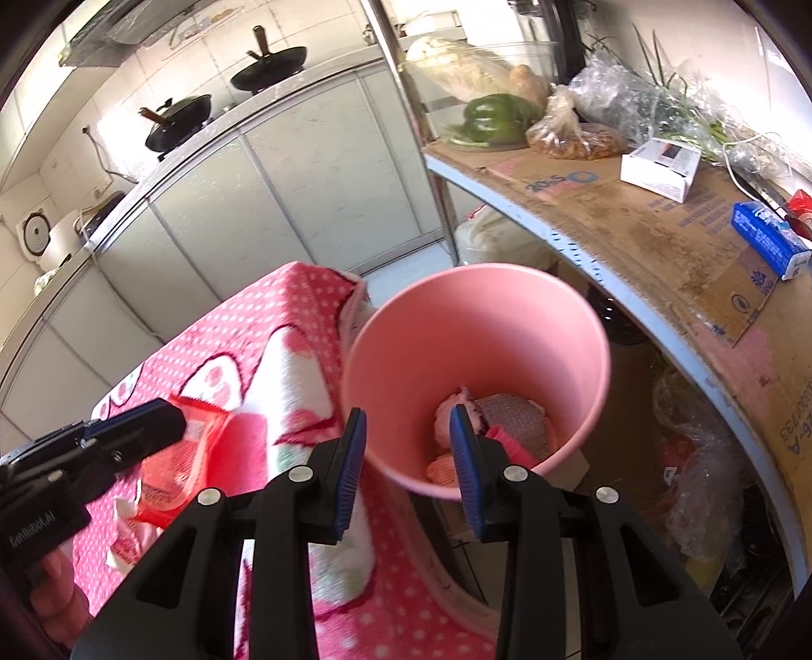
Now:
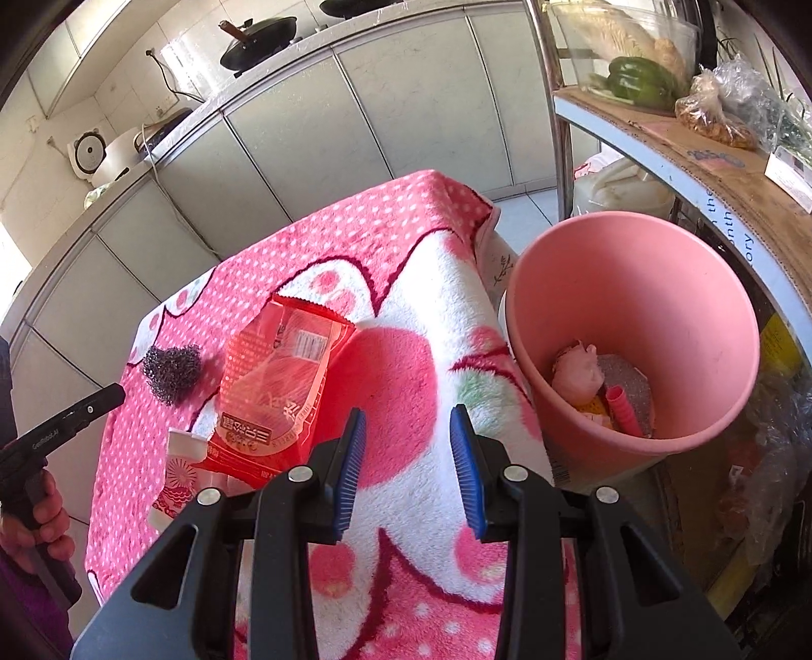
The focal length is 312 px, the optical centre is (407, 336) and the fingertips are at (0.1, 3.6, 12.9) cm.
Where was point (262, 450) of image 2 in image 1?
[166, 506]
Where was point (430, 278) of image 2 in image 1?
[273, 370]
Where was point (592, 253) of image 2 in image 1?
[444, 309]
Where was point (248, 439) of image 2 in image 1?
[157, 499]
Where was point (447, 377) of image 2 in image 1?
[273, 450]
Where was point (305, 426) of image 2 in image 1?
[193, 489]
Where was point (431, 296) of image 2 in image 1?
[270, 387]
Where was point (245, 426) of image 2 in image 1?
[154, 491]
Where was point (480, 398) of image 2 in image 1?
[289, 465]
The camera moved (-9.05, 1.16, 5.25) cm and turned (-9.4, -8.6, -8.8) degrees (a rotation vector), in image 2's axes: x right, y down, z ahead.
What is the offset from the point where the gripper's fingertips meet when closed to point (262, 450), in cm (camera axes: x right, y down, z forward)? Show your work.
Same point in image 1: (166, 506)
Lens distortion: too large to triangulate
Depth ≈ 14.2 cm
Right of the camera ≈ -7.6 cm
Down from the camera ≈ 5.9 cm
From the fingertips = (right, down, depth) - fingertips = (-7.6, 5.9, 14.2) - (0.1, 3.6, 12.9) = (-7.7, 2.3, 1.3) cm
If I closed now, would that point be between the fingertips? no
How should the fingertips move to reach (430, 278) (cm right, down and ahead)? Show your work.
Same point in image 1: (273, 370)
Lens distortion: too large to triangulate
Depth ≈ 20.1 cm
Right of the camera = (x - centre x) * depth / focal length = (430 - 407) * 20.1 / 312 = 1.5 cm
Down from the camera = (y - centre y) * depth / focal length = (278 - 336) * 20.1 / 312 = -3.7 cm
From the fingertips = (right, down, depth) - fingertips = (1.5, -3.7, 20.1) - (0.1, 3.6, 12.9) = (1.4, -7.3, 7.2) cm
If I closed now, would that point be between the fingertips? no
